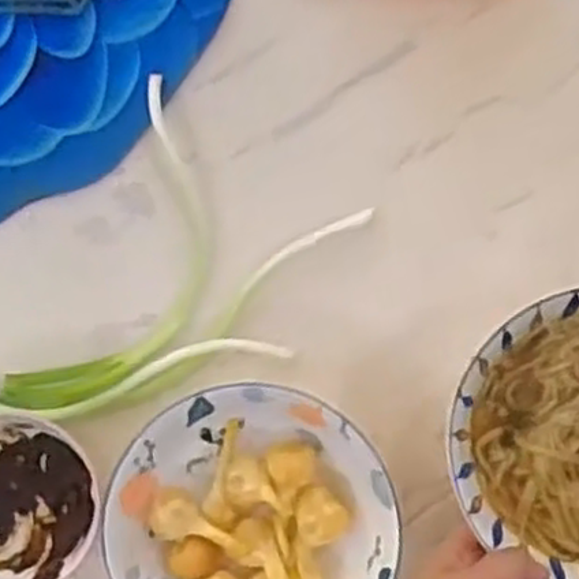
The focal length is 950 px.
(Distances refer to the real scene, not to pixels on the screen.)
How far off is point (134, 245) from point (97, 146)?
7.3 cm

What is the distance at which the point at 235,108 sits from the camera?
2.108 ft

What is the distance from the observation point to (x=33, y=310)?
2.094 feet

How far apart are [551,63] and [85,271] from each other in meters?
0.331

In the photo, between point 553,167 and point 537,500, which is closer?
point 537,500

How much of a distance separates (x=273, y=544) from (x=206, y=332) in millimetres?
144

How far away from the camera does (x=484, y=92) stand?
63.4 centimetres

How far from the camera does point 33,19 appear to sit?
2.144 ft

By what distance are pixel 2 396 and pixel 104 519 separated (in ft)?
0.387

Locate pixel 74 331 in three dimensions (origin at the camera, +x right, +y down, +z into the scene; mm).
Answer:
(-145, 28, 634)

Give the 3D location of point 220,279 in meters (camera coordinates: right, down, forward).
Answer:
(-0.046, -0.007, 0.628)

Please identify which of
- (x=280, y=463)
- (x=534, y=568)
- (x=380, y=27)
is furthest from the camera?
(x=380, y=27)

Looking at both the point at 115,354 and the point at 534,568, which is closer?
the point at 534,568

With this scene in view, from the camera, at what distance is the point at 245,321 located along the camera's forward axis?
0.629 meters

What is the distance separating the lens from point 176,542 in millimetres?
587

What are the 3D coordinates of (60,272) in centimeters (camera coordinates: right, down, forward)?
(-15.5, -1.2, 64.1)

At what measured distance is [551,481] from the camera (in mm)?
564

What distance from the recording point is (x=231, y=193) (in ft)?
2.078

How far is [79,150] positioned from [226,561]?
0.954 ft

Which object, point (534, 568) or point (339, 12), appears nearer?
point (534, 568)

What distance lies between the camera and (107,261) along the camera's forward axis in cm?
63.8

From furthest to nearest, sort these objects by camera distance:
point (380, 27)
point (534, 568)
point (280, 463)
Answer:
1. point (380, 27)
2. point (280, 463)
3. point (534, 568)

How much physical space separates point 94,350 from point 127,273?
56 mm
